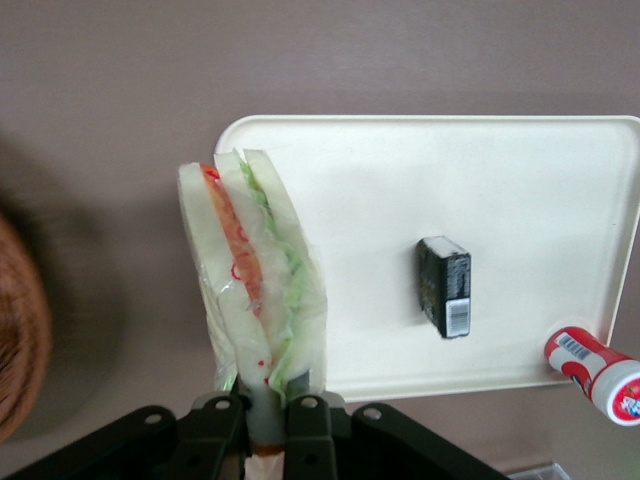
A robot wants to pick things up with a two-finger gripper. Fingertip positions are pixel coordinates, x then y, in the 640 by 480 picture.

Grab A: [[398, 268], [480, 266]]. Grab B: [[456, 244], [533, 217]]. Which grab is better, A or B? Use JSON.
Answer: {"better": "A", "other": "finger_hits_object"}

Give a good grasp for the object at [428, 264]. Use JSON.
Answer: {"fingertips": [[401, 276], [478, 298]]}

